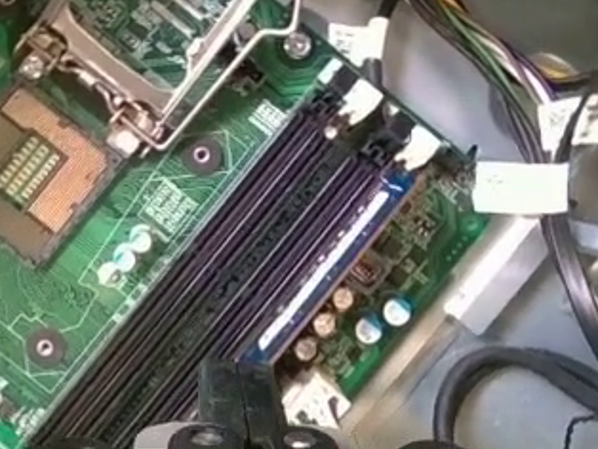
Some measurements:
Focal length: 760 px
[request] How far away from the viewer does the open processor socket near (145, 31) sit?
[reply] about 21.8cm
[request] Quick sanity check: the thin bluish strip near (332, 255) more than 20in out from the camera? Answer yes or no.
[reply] no
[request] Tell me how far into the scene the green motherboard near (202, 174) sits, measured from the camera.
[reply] about 22.5cm
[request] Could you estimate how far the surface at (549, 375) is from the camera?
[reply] about 25.2cm
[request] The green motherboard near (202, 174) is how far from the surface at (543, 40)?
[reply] about 11.6cm
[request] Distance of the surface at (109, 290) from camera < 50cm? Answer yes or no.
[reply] yes
